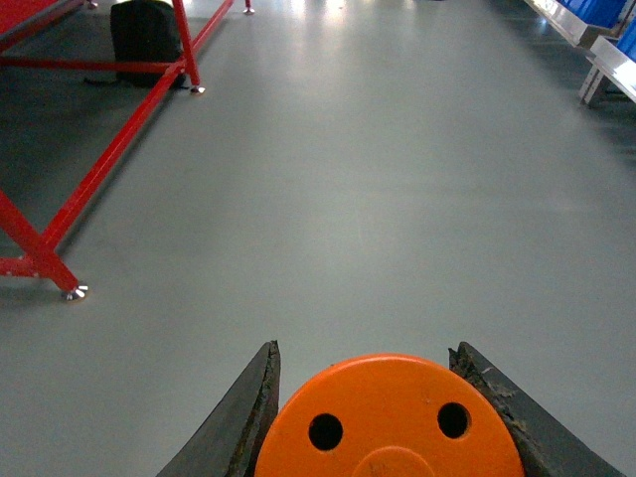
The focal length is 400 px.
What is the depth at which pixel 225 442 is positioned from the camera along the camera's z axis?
64 mm

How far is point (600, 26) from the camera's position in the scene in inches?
83.20

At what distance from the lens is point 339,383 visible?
0.233ft

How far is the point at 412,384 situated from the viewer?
7.1cm

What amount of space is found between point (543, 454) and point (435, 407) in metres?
0.017

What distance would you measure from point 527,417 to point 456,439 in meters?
0.012

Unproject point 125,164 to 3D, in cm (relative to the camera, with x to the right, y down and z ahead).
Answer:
(-90.8, -37.9, 181.2)

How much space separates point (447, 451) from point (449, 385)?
11 millimetres

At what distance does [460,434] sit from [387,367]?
0.71 inches

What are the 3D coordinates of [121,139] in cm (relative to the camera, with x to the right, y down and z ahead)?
(-86.0, -45.7, 168.1)

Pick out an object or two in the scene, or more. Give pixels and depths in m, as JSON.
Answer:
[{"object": "orange cap", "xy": [390, 421], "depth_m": 0.069}]

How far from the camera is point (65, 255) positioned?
1.427 m

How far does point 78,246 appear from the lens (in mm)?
1455

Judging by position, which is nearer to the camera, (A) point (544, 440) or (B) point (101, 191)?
(A) point (544, 440)

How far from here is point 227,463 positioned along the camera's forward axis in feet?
0.204

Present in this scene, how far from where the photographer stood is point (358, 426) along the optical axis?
69 mm

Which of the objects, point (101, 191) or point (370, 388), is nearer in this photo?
point (370, 388)
